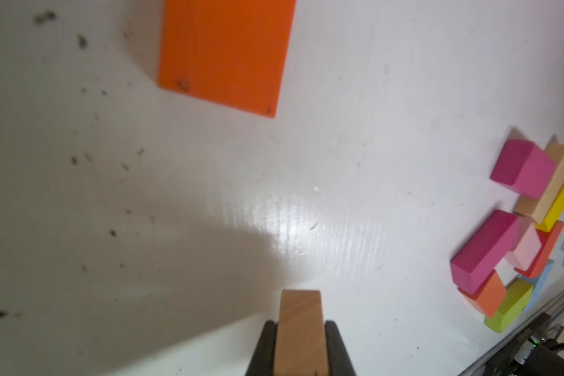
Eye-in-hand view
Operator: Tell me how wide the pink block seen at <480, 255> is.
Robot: about 2.9 centimetres
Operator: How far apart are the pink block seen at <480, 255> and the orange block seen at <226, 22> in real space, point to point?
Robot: about 20.2 centimetres
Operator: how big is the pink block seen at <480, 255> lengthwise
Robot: about 6.6 centimetres
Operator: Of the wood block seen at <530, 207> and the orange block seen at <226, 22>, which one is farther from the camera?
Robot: the wood block
